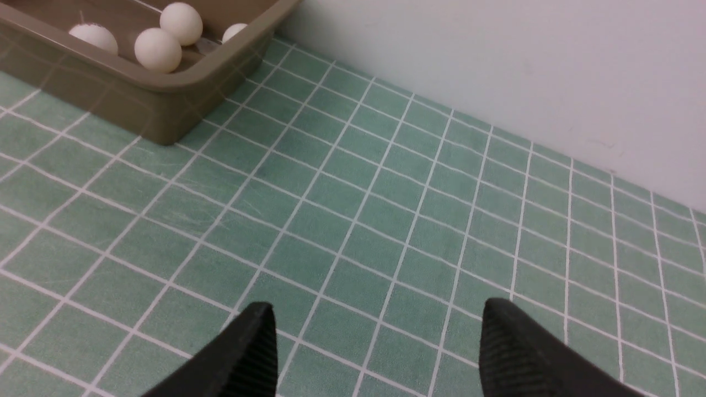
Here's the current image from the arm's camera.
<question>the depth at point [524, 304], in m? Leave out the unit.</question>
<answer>0.412</answer>
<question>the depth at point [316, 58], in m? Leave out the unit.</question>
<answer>0.565</answer>
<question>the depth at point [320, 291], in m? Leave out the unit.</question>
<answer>0.369</answer>
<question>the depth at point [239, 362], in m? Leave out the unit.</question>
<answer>0.088</answer>
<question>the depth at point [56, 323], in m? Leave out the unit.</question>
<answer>0.305</answer>
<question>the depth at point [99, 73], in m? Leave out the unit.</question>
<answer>0.360</answer>
